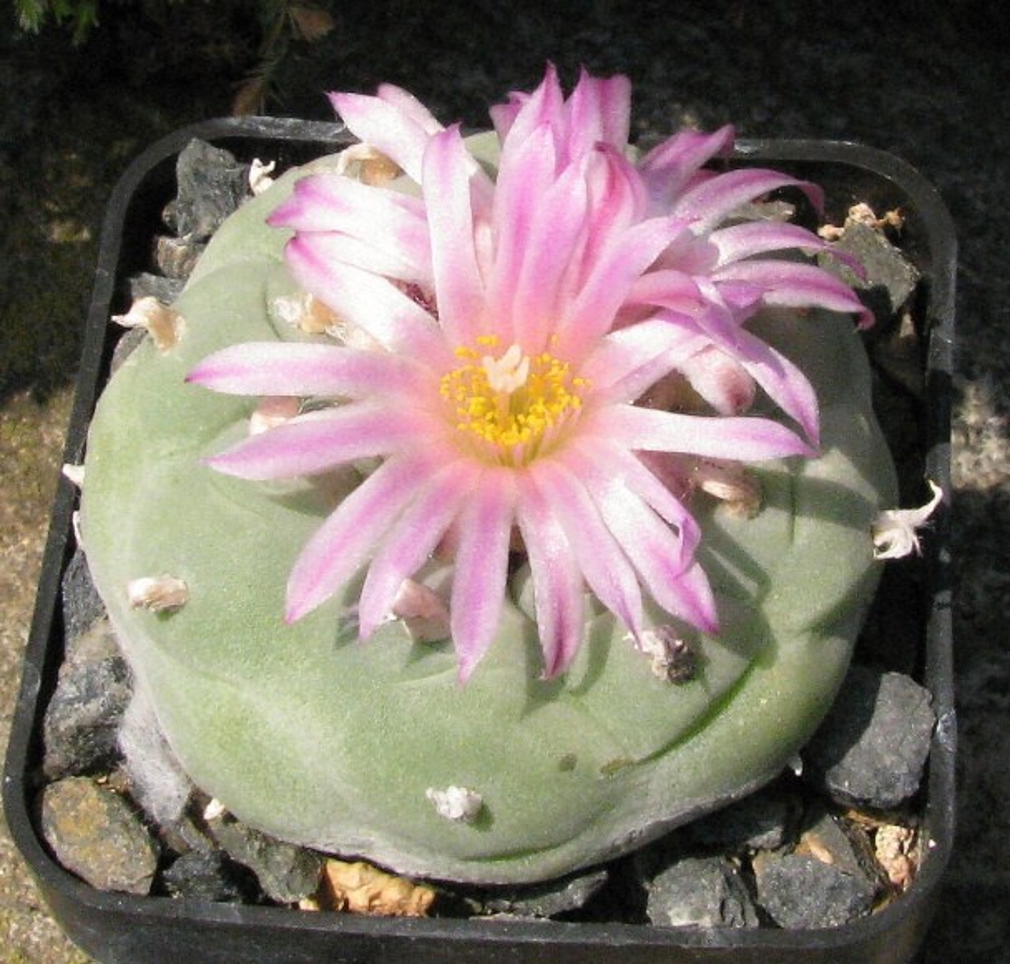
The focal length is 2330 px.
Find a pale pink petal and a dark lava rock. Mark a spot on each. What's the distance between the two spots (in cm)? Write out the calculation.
Pale pink petal: pixel (306, 371), depth ~ 16.0 cm
Dark lava rock: pixel (87, 707), depth ~ 19.4 cm
Offset in the image plane ~ 3.4 cm
Depth offset = 19.4 - 16.0 = 3.4 cm
Straight-line distance = sqrt(offset in the image plane**2 + depth offset**2) = sqrt(3.4**2 + 3.4**2) = 4.8 cm
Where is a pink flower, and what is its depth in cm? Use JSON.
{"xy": [525, 358], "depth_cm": 16.5}
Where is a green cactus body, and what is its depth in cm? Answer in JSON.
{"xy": [401, 693], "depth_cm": 16.7}
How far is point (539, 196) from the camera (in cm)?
16.2
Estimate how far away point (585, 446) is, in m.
0.164
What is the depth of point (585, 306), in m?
0.164
